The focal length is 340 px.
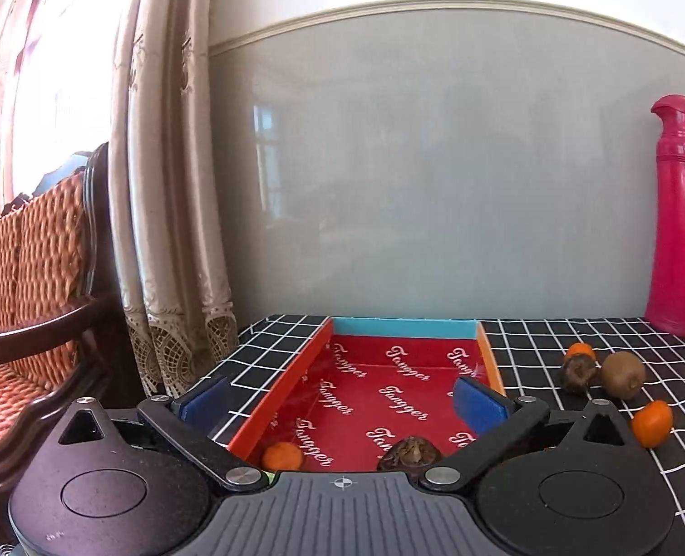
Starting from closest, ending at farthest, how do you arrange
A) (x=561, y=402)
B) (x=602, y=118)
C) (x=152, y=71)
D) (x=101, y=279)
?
(x=561, y=402) → (x=602, y=118) → (x=152, y=71) → (x=101, y=279)

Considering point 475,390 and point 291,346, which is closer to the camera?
point 475,390

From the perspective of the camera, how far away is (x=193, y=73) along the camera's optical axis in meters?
0.470

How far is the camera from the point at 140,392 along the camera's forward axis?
1.935ft

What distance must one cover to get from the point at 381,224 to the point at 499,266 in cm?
20.2

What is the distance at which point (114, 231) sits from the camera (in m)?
0.480

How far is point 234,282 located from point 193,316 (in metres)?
0.111

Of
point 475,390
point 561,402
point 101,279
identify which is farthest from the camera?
point 101,279

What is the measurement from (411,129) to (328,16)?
0.881 feet

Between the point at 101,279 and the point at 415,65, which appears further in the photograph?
the point at 101,279

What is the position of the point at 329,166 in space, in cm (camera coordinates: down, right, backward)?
(-18.4, -2.1, -54.1)

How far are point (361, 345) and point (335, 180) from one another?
0.958 feet

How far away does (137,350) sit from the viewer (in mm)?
516

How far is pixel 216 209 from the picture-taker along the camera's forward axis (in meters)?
0.552

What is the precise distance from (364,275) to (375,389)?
264 mm

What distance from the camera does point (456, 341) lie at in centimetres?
34.6

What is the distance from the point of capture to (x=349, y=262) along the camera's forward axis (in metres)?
0.567

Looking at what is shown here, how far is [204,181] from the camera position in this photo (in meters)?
0.528

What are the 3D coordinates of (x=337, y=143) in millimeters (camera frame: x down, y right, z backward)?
(-222, -8, -528)

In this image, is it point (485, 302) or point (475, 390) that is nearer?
point (475, 390)

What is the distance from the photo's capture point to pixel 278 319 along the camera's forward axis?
21.54 inches

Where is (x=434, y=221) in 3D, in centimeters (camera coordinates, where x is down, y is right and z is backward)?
(-8.9, 14.3, -51.5)

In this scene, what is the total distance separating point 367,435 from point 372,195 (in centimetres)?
38.0
